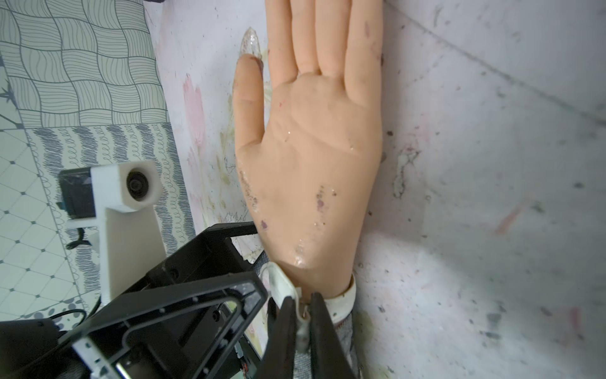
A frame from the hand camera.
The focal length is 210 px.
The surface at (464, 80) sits 2.9 in from the camera.
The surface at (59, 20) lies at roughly 17.5 in from the camera.
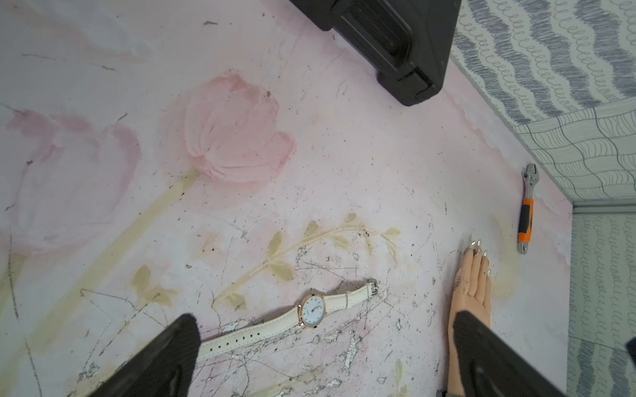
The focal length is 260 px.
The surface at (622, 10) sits 13.4 in from the camera.
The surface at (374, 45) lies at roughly 12.3 in from the camera.
